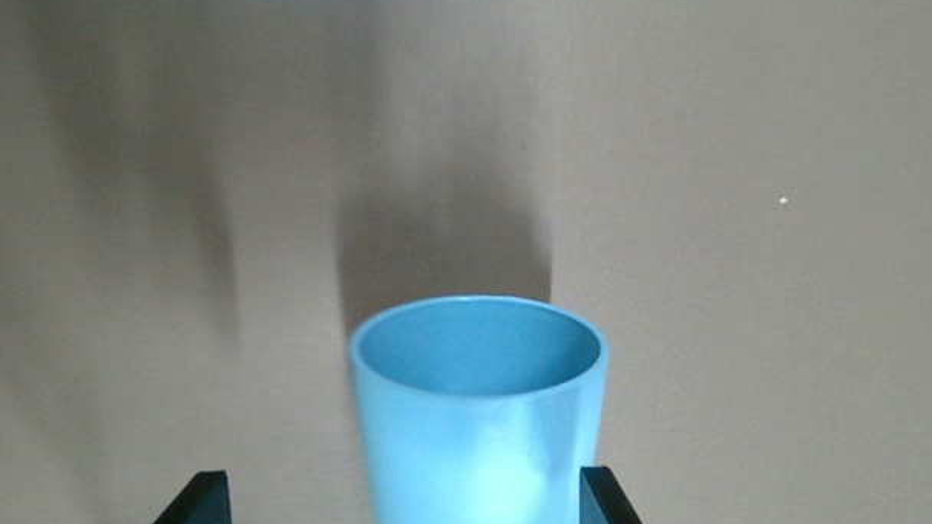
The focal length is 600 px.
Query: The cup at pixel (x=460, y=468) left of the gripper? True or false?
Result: false
